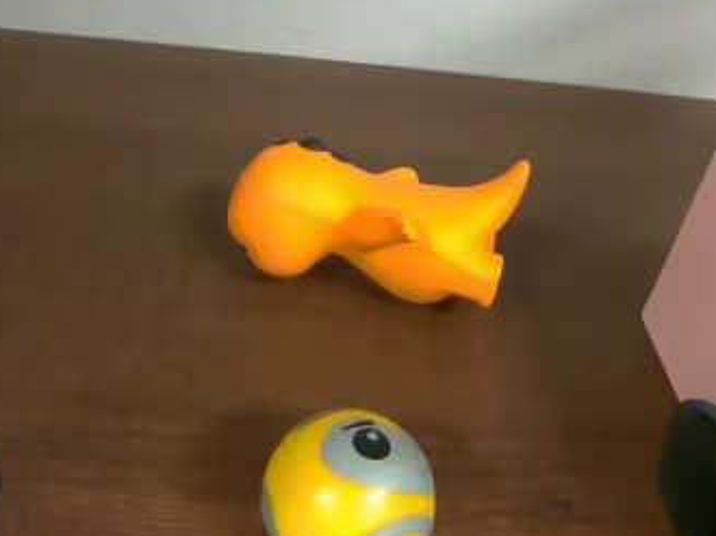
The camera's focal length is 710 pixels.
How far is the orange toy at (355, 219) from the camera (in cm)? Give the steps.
Physical size ≈ 12.8 cm
Edges: (231, 207), (496, 234)
Apparent size = √((496 - 231)² + (234 - 207)²) = 266 px
Depth = focal length × physical size / apparent size = 710 × 12.8 / 266 = 34.2 cm
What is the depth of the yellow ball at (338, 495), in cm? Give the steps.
Physical size ≈ 5.5 cm
Edges: (263, 495), (432, 495)
Apparent size = 432 - 263 = 169 px
Depth = focal length × physical size / apparent size = 710 × 5.5 / 169 = 23.1 cm
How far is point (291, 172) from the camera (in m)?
0.336
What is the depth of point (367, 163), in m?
0.475
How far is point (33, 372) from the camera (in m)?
0.303
